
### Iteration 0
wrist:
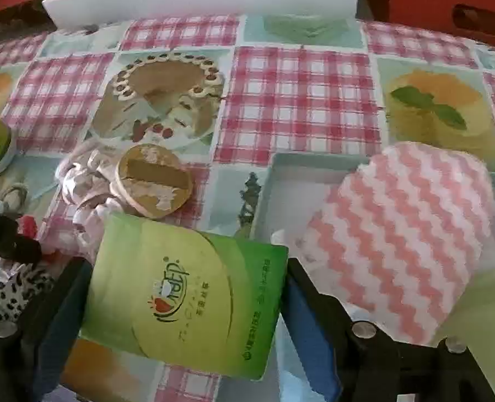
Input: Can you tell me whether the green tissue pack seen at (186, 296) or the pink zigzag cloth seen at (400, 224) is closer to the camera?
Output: The green tissue pack
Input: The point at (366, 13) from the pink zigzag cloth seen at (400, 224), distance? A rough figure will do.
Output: 35 centimeters
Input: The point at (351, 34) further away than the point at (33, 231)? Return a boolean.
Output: True
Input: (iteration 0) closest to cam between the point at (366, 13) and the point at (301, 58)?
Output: The point at (301, 58)
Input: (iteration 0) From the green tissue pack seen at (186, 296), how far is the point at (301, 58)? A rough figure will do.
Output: 24 centimeters

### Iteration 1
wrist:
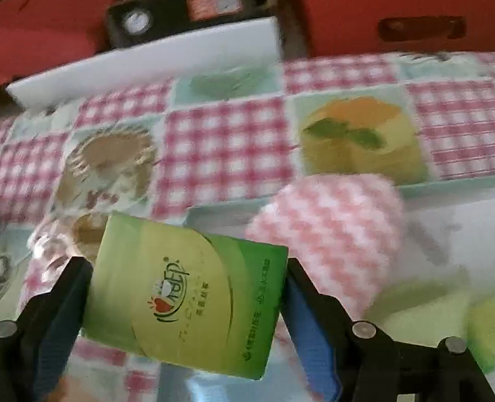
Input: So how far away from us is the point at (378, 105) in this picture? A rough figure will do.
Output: 29 centimeters
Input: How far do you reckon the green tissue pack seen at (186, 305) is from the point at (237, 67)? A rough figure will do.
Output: 35 centimeters

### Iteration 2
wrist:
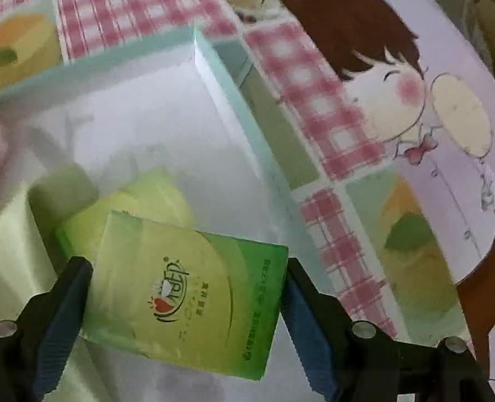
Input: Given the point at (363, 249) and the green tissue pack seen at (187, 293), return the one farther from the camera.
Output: The point at (363, 249)
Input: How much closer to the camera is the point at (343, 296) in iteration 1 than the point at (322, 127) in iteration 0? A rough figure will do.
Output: 6 centimeters
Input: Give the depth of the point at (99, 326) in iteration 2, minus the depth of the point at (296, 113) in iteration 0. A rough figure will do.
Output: -16 centimeters
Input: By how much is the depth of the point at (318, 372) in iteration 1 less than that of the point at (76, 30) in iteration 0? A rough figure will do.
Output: 25 centimeters
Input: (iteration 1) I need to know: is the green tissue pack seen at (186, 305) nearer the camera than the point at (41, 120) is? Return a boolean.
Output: True
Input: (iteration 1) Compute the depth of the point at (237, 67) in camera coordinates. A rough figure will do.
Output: 39 centimeters
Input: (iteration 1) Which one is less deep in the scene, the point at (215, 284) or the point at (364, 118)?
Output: The point at (215, 284)
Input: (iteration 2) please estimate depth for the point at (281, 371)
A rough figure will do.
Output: 15 centimeters
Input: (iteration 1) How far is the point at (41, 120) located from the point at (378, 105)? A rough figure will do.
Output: 40 centimeters
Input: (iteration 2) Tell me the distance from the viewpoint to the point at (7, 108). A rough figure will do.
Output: 16 centimeters
